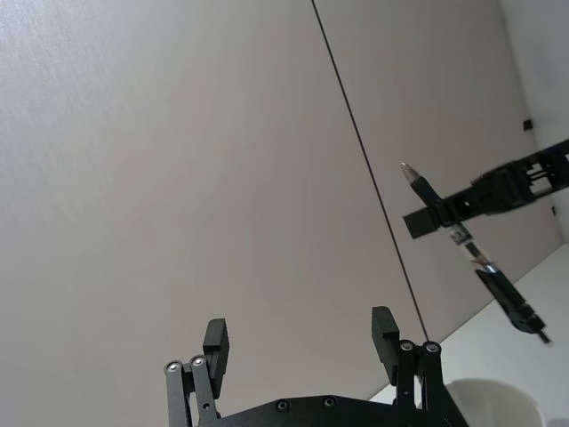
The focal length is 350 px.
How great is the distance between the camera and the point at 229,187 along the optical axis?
40.9 centimetres

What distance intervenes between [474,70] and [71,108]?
621 mm

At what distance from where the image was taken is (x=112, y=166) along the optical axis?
357 mm

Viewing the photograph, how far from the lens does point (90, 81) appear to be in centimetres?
35.4

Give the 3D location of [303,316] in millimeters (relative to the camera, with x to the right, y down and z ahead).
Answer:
(22, 135, 438)

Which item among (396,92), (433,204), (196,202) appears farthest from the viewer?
(396,92)

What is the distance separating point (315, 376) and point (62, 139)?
1.281 ft

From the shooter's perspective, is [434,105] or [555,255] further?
[555,255]

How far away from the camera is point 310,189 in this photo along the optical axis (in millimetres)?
455

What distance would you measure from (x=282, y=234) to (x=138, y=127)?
203mm

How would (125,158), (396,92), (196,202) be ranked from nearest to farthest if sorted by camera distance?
(125,158), (196,202), (396,92)

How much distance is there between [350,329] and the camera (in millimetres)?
466

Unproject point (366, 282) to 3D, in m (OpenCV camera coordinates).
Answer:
(0.111, 0.102, 0.483)

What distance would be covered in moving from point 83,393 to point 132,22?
380mm

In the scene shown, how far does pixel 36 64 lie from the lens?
0.335 m

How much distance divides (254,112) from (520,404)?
1.243ft

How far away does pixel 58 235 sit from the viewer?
33.2 cm

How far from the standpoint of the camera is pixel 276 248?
42.8cm

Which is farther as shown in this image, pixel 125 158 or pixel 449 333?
pixel 449 333

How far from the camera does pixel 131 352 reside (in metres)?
0.351

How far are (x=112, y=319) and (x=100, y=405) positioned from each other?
0.264 ft

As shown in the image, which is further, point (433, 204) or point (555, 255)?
point (555, 255)

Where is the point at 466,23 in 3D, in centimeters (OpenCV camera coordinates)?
(31.4, -32.2, 60.4)
